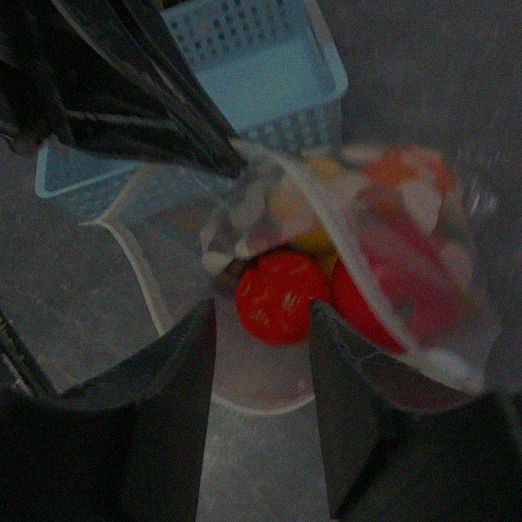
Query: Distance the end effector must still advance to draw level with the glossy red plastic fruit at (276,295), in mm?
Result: ~69 mm
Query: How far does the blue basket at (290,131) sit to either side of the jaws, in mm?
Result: right 24 mm
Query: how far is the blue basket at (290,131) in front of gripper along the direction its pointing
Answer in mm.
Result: ~264 mm
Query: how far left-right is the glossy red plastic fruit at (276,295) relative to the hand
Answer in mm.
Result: right 8 mm
